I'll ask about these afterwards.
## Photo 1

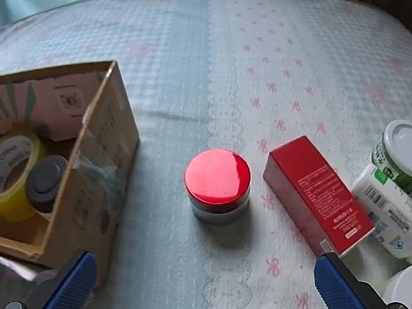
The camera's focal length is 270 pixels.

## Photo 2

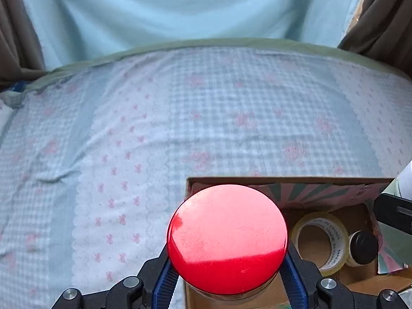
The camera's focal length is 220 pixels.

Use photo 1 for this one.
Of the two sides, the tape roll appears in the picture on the left.
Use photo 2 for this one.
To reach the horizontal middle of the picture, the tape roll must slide left.
